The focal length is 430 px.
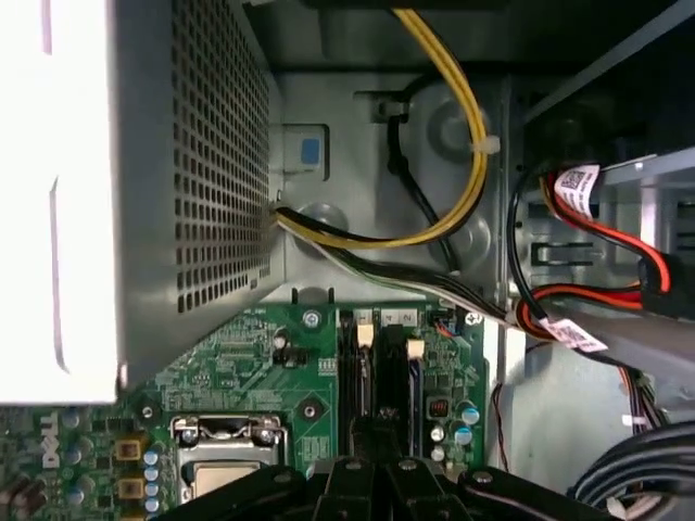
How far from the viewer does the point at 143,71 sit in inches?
2.33

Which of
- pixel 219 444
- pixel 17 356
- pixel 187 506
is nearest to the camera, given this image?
pixel 17 356

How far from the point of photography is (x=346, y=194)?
205mm

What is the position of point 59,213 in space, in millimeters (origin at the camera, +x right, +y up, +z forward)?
(-35, 7, 52)

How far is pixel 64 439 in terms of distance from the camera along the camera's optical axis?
199 mm

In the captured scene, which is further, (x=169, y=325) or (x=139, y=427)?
(x=139, y=427)

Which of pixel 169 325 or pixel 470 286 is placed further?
pixel 470 286

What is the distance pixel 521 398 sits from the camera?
21.5 centimetres

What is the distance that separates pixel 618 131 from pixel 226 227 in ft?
0.389

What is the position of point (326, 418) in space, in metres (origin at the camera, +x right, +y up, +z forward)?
(-0.009, -0.071, 0.199)

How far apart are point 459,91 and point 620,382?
181mm

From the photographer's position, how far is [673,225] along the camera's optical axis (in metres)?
0.201

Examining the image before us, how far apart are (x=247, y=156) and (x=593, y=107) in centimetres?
11.4

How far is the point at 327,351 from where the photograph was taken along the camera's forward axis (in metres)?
0.198

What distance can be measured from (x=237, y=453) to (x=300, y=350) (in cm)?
5.5

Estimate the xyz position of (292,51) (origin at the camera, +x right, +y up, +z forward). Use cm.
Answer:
(-2.3, 9.1, 18.1)

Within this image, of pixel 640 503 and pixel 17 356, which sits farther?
pixel 640 503

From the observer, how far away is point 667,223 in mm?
202

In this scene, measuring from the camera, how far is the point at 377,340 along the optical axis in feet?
0.622

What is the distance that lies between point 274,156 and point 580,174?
0.365 feet

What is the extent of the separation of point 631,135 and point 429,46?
2.53 inches

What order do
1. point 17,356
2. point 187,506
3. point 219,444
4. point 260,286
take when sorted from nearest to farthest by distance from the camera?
point 17,356 < point 187,506 < point 260,286 < point 219,444

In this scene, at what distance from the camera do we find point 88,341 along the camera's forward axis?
54 millimetres
